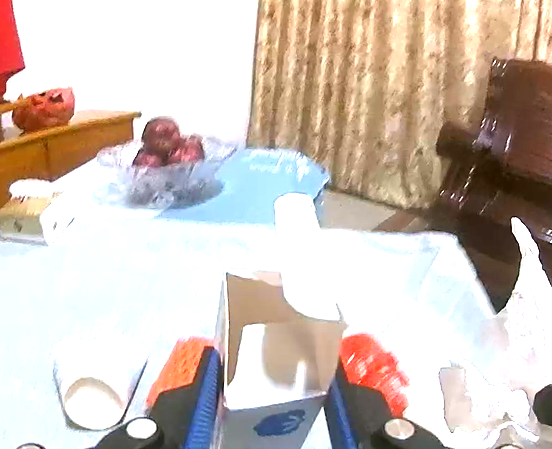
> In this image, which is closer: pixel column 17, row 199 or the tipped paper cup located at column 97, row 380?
the tipped paper cup located at column 97, row 380
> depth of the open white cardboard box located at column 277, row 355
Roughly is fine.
approximately 95 millimetres
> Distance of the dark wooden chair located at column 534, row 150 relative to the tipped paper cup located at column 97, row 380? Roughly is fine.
approximately 1880 millimetres
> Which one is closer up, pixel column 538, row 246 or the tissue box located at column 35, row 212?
the tissue box located at column 35, row 212
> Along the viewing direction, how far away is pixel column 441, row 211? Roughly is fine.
approximately 1280 millimetres
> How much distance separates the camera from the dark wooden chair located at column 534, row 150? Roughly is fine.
approximately 1469 millimetres
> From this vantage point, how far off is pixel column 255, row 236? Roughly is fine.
approximately 519 millimetres
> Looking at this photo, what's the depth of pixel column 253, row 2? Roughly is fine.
approximately 2351 millimetres
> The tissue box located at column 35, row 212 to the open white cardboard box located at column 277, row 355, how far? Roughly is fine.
approximately 553 millimetres
